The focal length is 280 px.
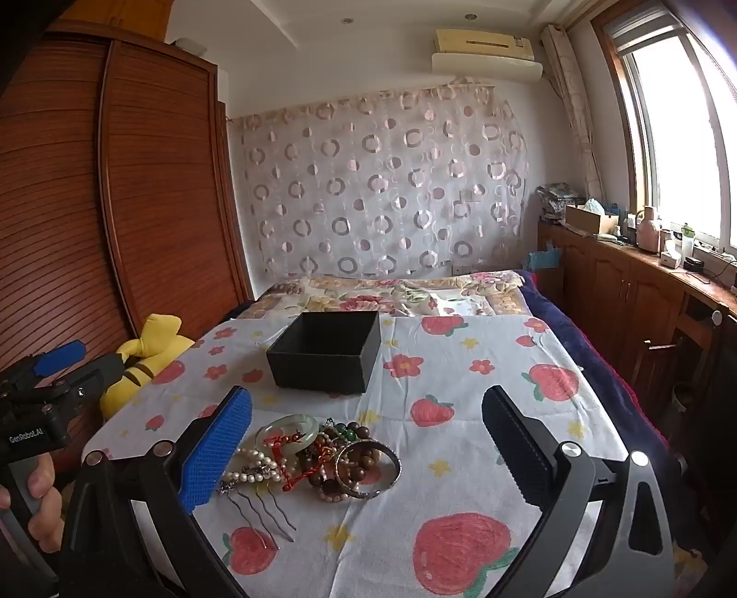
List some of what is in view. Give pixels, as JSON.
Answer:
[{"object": "silver bangle", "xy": [369, 469]}, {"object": "pale jade bangle", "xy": [288, 430]}]

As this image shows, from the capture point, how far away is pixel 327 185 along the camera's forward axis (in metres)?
2.031

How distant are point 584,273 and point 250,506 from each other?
6.138 feet

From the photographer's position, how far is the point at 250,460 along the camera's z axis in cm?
24.2

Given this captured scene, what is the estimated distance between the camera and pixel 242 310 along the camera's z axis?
132.3cm

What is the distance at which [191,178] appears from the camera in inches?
39.08

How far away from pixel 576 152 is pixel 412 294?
1818mm

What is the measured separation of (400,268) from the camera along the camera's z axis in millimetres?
2235

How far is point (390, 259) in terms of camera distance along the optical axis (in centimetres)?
221.5

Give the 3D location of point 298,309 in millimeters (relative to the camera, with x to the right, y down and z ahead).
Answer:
(-312, -2, 1268)

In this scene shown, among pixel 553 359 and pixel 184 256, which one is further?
pixel 184 256

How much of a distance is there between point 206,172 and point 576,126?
2.389 metres

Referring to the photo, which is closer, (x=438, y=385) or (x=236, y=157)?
(x=438, y=385)

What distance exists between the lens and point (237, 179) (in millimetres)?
2060

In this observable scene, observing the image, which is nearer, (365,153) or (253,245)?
(365,153)

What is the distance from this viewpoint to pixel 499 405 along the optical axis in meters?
0.089

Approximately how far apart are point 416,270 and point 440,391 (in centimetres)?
196.4

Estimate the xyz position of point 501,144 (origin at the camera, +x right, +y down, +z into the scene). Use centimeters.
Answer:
(101.5, -125.5, 170.0)
